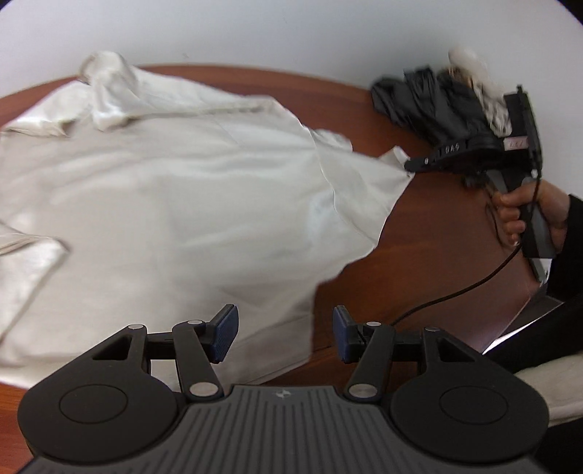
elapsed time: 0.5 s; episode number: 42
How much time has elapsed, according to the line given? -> The elapsed time is 0.5 s.
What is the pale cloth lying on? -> A brown wooden table
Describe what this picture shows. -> A wrist camera view shows a pale cloth spread on a brown wooden table, with dark gripper fingers in the foreground and another gripper pinching the cloth's edge at the right.
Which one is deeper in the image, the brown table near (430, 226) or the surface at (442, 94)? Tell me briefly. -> The surface at (442, 94) is further.
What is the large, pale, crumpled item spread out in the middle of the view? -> A piece of cloth or a garment
